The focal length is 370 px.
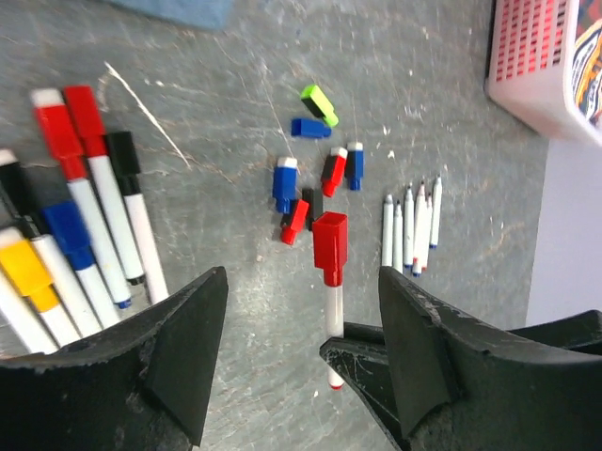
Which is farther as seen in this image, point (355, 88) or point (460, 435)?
point (355, 88)

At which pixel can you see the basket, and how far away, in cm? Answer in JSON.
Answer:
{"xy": [536, 66], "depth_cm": 42.8}

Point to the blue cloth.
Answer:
(180, 10)

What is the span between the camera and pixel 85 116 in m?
0.174

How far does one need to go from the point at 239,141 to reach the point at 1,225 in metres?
0.136

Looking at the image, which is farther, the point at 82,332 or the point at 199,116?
the point at 199,116

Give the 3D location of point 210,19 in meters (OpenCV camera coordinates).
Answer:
(-0.054, -0.116, 0.204)

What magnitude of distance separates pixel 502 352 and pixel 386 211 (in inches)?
11.77

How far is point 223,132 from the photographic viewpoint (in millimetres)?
238

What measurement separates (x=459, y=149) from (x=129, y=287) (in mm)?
407

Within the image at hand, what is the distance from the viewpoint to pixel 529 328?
0.548 ft

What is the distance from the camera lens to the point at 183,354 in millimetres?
94

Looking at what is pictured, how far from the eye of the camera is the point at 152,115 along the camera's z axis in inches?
8.17

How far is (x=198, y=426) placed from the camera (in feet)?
0.348

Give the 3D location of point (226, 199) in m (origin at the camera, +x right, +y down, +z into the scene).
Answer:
(-0.053, -0.017, 0.243)

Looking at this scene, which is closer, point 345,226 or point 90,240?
point 345,226

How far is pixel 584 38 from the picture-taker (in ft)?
1.537

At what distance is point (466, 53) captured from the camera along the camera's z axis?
0.451 m

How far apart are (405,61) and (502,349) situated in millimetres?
360
